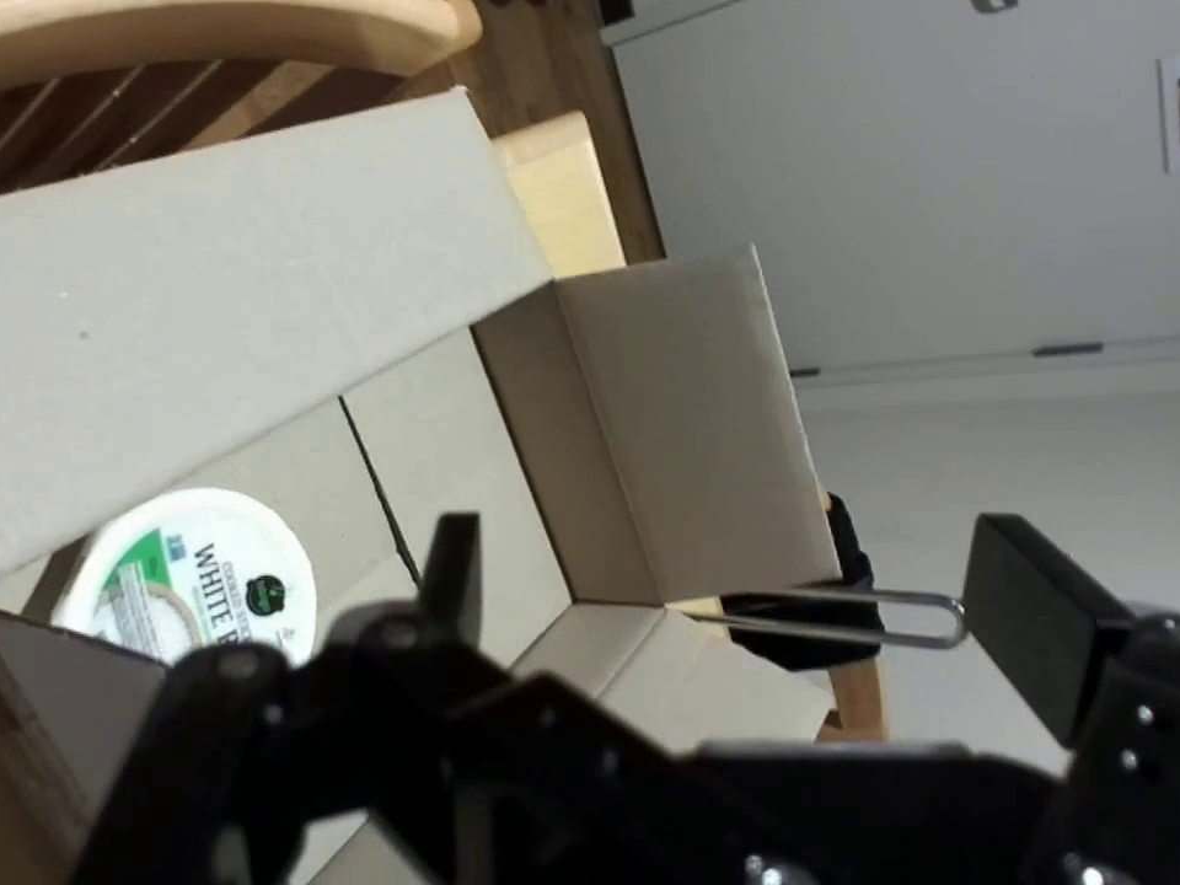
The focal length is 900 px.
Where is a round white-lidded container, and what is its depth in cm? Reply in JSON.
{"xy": [193, 579], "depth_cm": 46.4}
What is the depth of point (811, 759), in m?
0.10
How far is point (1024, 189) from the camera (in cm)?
204.6
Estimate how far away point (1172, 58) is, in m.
1.81
